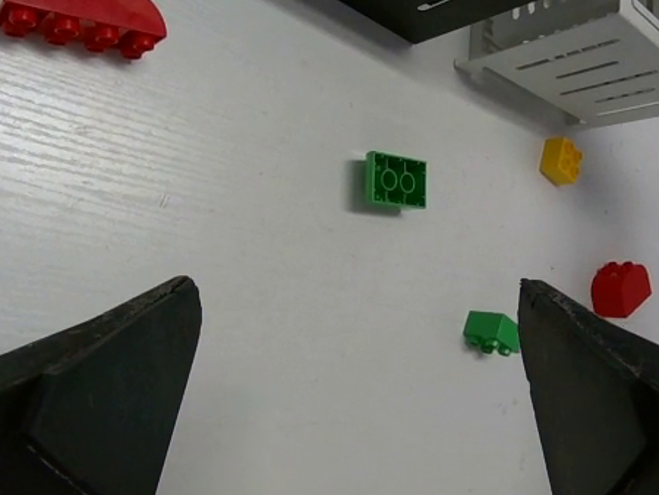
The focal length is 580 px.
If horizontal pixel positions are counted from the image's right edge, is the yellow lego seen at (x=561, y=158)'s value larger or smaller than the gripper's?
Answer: smaller
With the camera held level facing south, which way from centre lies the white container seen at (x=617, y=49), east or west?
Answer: west
